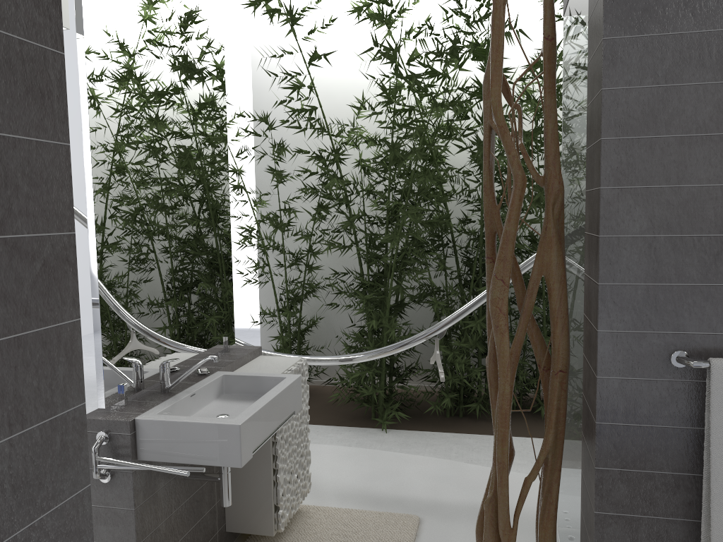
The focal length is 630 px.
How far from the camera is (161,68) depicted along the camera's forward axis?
100 inches

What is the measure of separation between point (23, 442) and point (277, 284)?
5502mm

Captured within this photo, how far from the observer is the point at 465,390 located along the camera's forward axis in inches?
210

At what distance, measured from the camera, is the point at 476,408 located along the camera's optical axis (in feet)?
16.9

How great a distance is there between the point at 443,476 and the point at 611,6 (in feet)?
9.03

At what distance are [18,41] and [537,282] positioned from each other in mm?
1504

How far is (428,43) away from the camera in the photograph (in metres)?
5.79

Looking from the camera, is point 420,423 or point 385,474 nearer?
point 385,474

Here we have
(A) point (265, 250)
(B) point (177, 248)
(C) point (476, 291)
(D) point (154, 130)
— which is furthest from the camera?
(A) point (265, 250)

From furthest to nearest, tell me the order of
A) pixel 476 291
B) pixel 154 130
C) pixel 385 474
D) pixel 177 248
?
1. pixel 476 291
2. pixel 385 474
3. pixel 177 248
4. pixel 154 130

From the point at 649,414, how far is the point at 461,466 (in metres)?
2.18

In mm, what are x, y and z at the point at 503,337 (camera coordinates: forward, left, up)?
(1883, -428, -201)

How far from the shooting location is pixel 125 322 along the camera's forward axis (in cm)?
231

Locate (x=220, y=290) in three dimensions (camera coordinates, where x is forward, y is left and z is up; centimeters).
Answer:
(310, 70, -10)

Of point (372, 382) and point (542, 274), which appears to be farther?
point (372, 382)

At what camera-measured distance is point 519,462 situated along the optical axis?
4202mm

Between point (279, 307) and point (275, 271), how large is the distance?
37 cm

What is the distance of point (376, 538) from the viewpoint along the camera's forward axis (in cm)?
293

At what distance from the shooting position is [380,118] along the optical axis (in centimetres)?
596

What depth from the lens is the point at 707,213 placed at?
1.67m

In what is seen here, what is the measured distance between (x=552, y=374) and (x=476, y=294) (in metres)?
3.46

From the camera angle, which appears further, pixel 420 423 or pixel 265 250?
pixel 265 250

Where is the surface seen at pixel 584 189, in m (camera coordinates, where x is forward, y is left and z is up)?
(2.08, -0.74, 0.27)
